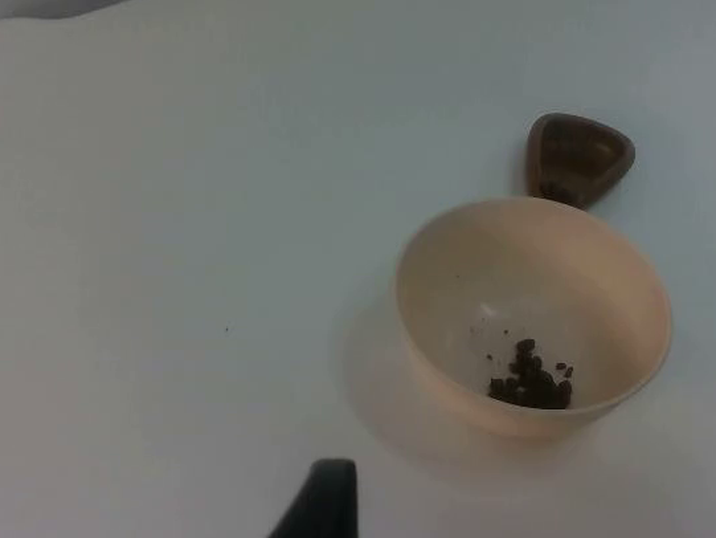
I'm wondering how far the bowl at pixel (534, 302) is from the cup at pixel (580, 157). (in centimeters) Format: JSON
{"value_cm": 14.1}
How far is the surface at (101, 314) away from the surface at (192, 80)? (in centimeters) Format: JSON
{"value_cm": 24.0}
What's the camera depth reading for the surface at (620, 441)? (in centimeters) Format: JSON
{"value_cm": 44.1}
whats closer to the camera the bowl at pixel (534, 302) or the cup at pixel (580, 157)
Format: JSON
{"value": "bowl"}
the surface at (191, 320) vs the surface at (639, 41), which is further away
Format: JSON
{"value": "surface at (639, 41)"}
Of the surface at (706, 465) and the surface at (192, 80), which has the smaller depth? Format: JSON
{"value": "surface at (706, 465)"}
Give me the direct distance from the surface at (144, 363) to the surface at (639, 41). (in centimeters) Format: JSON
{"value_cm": 50.2}
